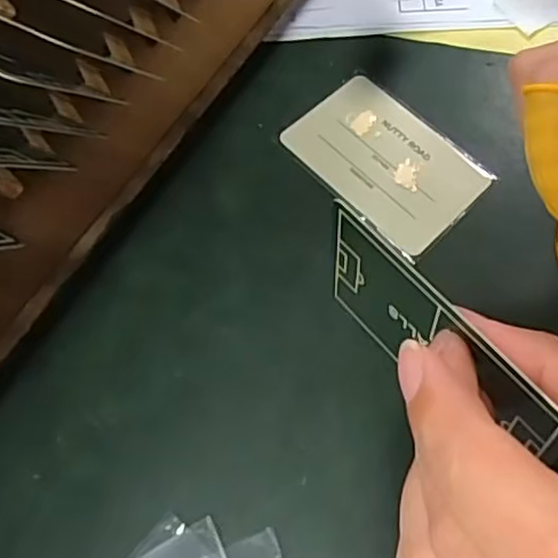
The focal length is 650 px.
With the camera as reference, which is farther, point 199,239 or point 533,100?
point 199,239

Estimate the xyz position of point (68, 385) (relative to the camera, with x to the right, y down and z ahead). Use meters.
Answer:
(-0.074, 0.036, 0.263)

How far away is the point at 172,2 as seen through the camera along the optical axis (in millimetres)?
237

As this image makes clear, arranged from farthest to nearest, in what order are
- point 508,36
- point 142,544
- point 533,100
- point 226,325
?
1. point 508,36
2. point 226,325
3. point 142,544
4. point 533,100

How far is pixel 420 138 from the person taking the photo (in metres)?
0.29

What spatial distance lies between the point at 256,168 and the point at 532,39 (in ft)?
0.51

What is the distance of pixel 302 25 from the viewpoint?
316 millimetres

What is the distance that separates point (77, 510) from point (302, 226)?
125mm

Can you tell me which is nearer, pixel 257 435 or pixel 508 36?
pixel 257 435

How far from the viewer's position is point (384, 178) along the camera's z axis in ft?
0.93

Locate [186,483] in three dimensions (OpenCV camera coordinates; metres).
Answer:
(-0.029, 0.067, 0.247)

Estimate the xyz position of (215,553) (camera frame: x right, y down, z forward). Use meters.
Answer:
(-0.018, 0.087, 0.237)

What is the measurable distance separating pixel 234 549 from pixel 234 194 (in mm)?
132

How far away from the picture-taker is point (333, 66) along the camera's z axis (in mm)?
309

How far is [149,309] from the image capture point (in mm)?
270

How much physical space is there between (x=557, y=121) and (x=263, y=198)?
0.15m

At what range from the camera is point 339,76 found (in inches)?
12.11

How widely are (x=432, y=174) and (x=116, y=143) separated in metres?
0.13

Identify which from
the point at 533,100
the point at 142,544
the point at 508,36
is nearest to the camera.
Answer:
the point at 533,100

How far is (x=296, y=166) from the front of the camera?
289mm

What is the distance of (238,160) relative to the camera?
29.2 cm

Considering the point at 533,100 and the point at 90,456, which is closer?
the point at 533,100

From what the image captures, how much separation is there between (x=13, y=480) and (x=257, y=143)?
0.15 metres
